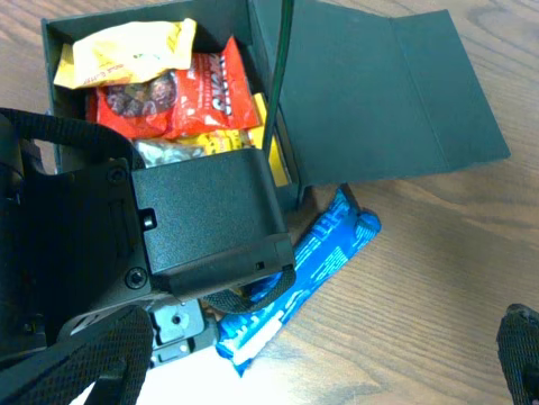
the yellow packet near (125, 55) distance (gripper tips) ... 32 centimeters
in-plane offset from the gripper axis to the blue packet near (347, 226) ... right by 2 centimeters; down by 8 centimeters
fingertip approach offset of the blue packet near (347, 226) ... 21 centimeters
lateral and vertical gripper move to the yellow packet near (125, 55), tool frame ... left by 17 centimeters; up by 6 centimeters
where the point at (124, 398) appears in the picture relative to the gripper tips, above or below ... below
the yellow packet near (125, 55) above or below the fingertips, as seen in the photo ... above
